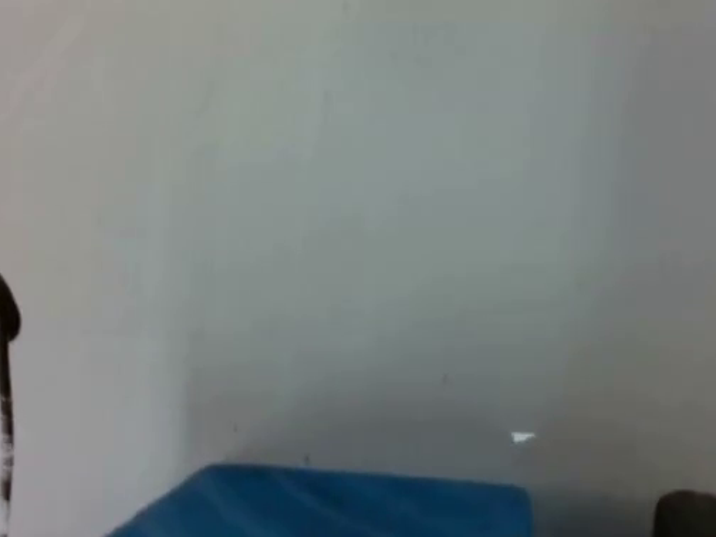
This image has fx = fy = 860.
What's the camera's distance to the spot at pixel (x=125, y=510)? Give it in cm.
14.3 cm or so.
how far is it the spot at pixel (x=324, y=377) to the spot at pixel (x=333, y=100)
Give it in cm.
It's about 4.4 cm.
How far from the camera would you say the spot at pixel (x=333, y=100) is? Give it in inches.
Close to 5.5 in.
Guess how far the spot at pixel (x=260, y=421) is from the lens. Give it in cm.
Approximately 14.0 cm.
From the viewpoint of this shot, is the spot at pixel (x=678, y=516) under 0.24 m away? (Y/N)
Y
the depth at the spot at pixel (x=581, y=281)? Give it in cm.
It's roughly 13.2 cm from the lens.
